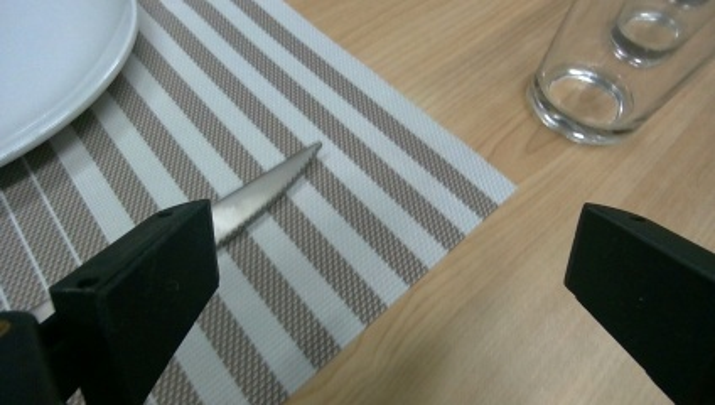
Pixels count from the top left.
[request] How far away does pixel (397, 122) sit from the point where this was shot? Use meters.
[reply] 0.185 meters.
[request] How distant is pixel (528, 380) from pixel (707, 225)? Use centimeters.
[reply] 11.5 centimeters.
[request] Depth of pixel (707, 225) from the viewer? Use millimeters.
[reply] 163 millimeters.
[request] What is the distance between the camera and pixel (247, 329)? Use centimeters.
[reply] 13.2 centimeters.
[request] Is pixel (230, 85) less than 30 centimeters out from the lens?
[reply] Yes.
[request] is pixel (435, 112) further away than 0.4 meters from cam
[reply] No.
